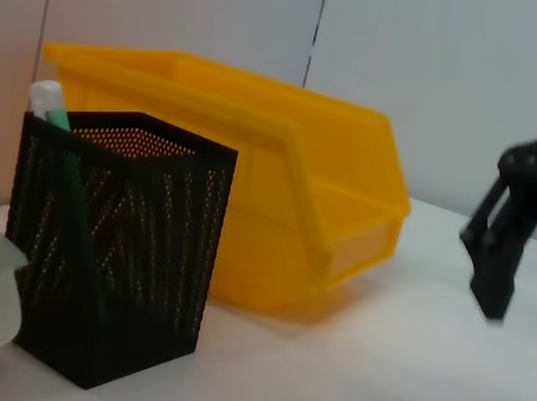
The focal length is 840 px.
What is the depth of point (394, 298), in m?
0.584
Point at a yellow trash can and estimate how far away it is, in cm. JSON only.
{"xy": [338, 177], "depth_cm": 59.5}
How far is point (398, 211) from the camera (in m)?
0.577
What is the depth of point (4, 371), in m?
0.377
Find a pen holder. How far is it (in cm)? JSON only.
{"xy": [118, 204], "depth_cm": 36.2}
